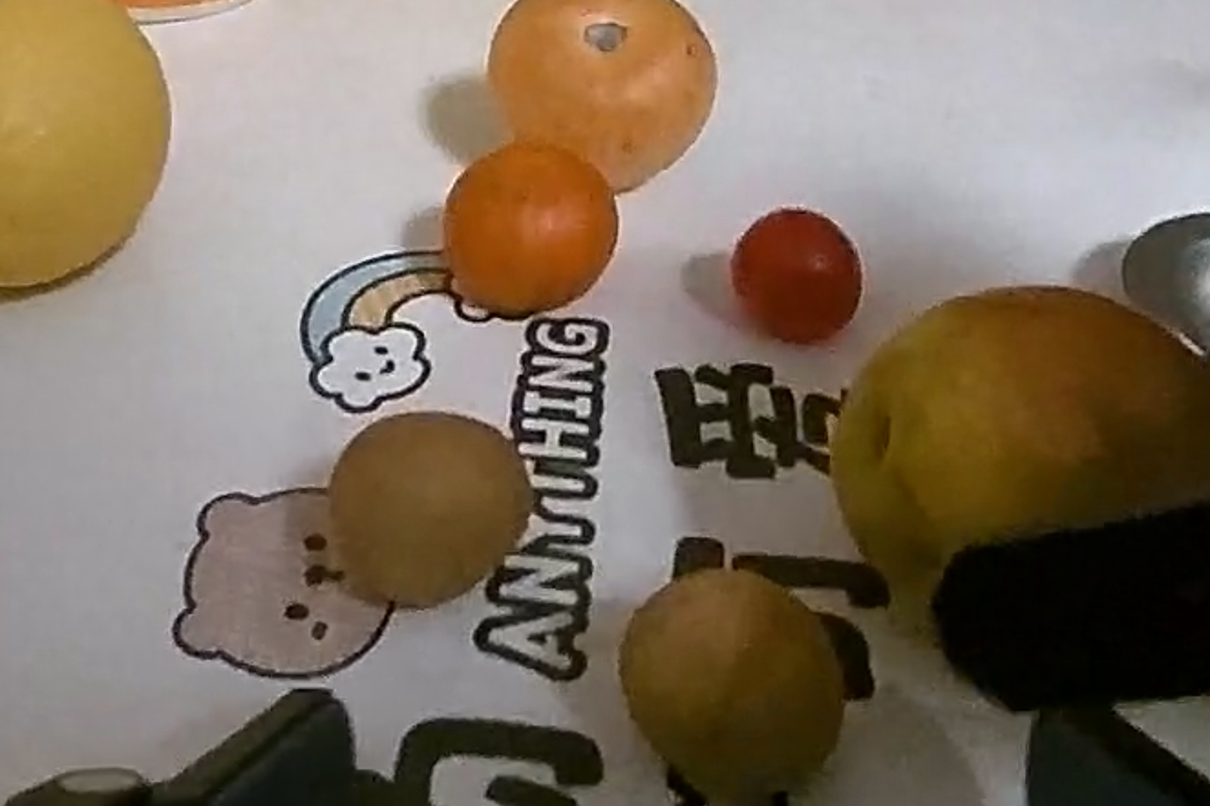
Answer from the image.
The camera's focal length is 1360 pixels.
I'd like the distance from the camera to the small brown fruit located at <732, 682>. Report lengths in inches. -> approximately 6in
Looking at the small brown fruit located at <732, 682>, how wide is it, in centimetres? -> approximately 3cm
